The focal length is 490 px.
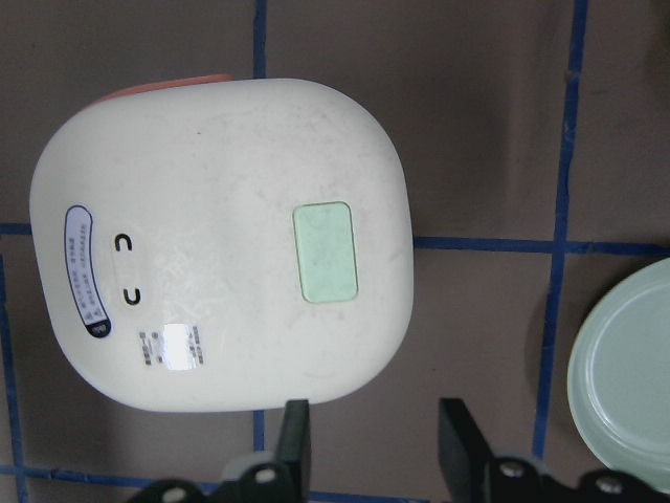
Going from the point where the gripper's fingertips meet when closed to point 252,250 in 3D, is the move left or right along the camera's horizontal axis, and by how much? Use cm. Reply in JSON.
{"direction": "left", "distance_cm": 5.0}

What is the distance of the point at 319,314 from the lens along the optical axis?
223mm

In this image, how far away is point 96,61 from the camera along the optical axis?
399mm

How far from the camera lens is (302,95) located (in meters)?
0.22

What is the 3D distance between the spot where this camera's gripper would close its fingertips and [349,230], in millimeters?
88

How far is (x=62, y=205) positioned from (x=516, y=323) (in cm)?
33.9

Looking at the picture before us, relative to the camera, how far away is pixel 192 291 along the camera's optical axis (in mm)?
226

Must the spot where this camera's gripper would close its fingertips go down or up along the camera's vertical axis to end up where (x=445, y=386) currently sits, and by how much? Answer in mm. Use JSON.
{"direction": "down", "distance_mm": 58}

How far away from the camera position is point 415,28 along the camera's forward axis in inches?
14.72

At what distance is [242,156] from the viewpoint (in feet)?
0.71

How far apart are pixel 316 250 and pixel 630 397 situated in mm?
329

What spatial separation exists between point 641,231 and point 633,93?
0.11 m

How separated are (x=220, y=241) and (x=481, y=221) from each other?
243 mm

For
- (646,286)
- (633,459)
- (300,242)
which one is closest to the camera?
(300,242)

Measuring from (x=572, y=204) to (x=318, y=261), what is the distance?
0.850 ft

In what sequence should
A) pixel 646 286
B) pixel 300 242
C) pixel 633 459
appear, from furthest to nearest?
pixel 633 459
pixel 646 286
pixel 300 242

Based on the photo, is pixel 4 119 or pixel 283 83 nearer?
pixel 283 83

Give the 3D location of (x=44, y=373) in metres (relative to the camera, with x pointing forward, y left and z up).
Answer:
(0.447, 0.270, -0.112)

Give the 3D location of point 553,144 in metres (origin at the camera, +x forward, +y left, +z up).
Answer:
(0.379, -0.168, 0.084)

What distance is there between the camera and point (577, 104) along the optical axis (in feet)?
1.22

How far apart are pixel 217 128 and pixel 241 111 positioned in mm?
13

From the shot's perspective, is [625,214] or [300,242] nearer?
[300,242]

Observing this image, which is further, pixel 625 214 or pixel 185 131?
pixel 625 214

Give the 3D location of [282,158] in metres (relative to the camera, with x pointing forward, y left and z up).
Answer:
(0.215, 0.024, 0.041)

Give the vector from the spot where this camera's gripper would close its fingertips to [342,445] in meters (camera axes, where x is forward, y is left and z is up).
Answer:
(0.276, 0.007, -0.116)

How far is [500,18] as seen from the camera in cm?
36.7

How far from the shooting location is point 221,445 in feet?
1.46
